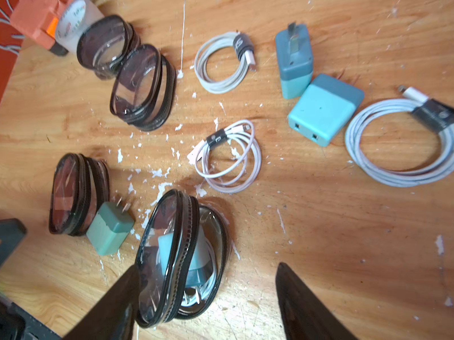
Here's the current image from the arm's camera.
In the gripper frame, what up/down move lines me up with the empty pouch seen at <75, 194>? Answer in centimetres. Down: 4.4 centimetres
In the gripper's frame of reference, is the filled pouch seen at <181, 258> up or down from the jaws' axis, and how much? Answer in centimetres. Down: 3.0 centimetres
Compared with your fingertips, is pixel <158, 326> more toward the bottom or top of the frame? Bottom
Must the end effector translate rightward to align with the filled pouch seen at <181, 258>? Nope
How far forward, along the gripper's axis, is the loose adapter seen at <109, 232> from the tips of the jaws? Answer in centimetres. 10.0 centimetres
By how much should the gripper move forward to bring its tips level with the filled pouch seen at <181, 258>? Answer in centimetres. 3.2 centimetres
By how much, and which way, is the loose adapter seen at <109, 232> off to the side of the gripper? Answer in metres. Left: 0.116 metres
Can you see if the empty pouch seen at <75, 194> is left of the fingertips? Yep
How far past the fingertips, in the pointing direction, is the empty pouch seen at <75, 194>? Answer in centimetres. 12.8 centimetres
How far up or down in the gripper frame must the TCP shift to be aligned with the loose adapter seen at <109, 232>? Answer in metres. Down: 0.074 metres
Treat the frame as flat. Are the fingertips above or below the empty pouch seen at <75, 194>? Below
